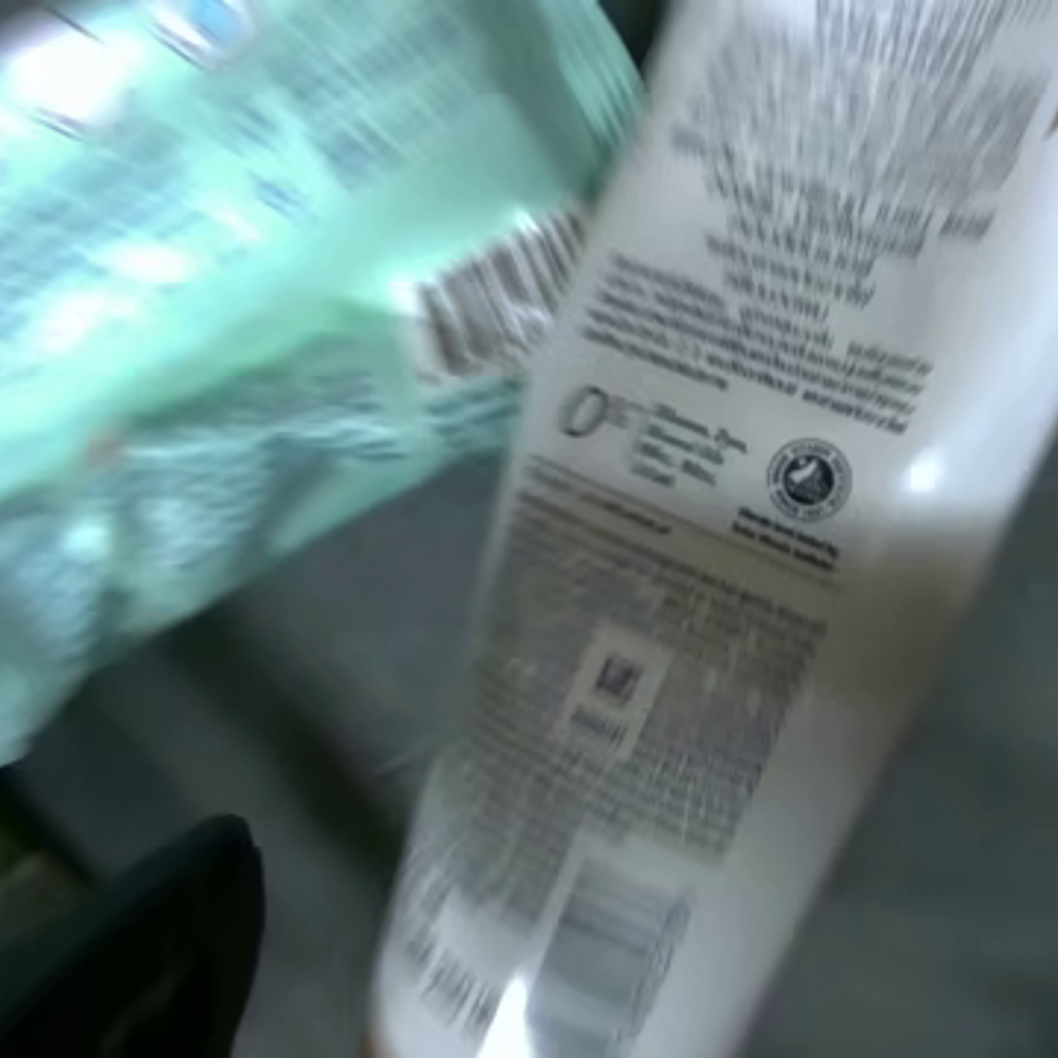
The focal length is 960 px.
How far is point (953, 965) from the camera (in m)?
0.152
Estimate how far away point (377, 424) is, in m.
0.126
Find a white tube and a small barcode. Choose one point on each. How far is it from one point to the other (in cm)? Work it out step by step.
White tube: pixel (909, 163), depth ≈ 9.9 cm
Small barcode: pixel (624, 915), depth ≈ 10.6 cm
Gap across the image ≈ 8.6 cm
Depth gap = 10.6 − 9.9 = 0.7 cm
Total distance = √(gap across the image² + depth gap²) = √(8.6² + 0.7²) = 8.6 cm
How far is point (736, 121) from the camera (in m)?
0.105
